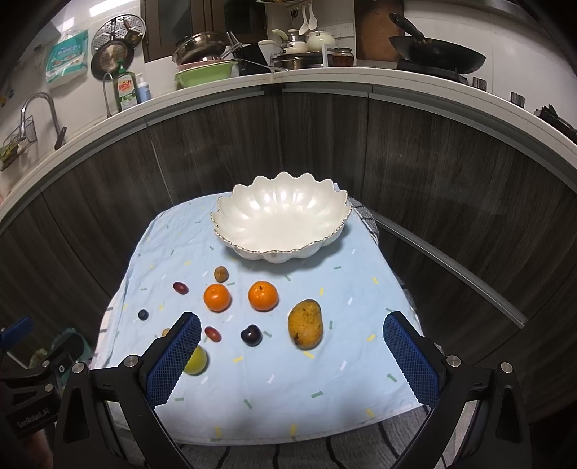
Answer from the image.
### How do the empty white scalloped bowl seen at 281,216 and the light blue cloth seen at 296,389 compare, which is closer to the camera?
The light blue cloth, by the look of it.

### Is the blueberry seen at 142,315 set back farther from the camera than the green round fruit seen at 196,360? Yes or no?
Yes

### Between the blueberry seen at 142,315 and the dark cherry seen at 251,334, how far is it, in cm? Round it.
Straight line: 22 centimeters.

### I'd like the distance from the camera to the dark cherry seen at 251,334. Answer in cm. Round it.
It's roughly 29 centimeters from the lens.

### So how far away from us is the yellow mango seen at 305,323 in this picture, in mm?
Somewhere near 285 millimeters.

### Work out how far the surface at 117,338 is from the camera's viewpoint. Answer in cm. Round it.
About 29 centimeters.

